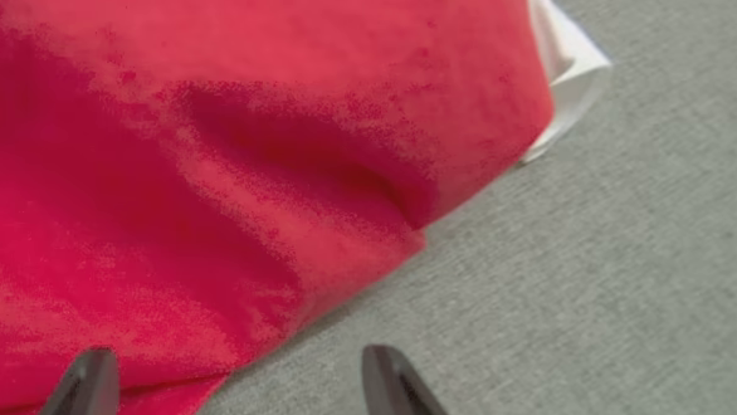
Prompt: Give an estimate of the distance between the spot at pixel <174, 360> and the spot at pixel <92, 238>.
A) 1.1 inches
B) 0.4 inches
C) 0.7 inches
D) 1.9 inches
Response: A

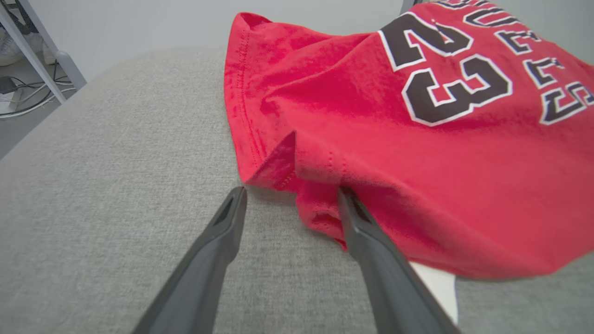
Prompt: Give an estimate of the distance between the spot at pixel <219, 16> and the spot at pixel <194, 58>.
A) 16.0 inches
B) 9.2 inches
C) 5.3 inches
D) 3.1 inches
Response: A

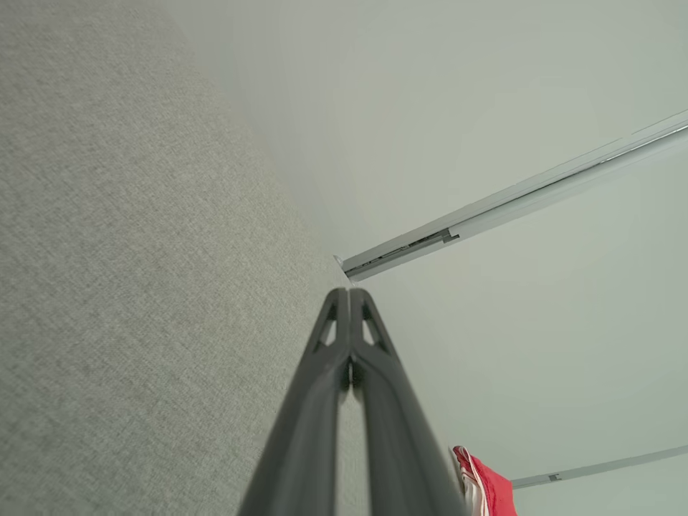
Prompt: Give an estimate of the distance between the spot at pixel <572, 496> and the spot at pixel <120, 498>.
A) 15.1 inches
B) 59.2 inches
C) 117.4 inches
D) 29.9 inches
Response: B

